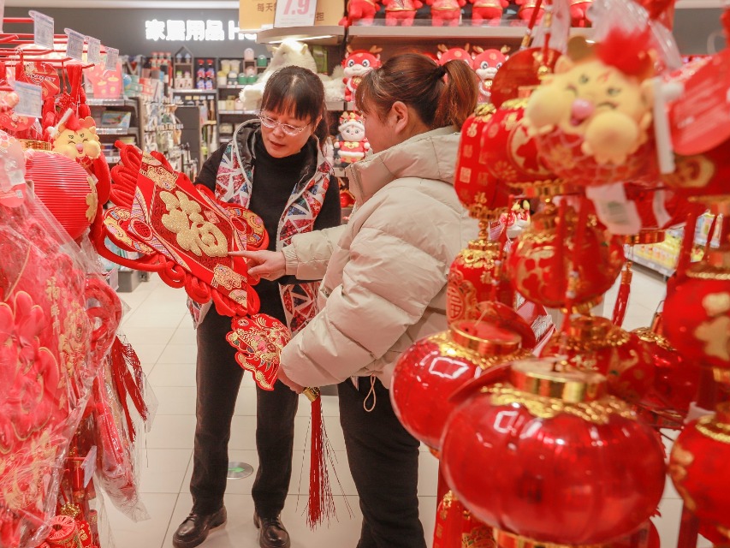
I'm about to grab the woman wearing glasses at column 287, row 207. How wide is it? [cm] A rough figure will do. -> Approx. 41cm.
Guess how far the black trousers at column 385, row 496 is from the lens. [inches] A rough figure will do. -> Approx. 98in.
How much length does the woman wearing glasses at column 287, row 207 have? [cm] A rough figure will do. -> Approx. 164cm.
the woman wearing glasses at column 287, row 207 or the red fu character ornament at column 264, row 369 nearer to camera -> The red fu character ornament.
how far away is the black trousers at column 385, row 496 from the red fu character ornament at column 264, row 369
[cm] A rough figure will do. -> Approx. 49cm.
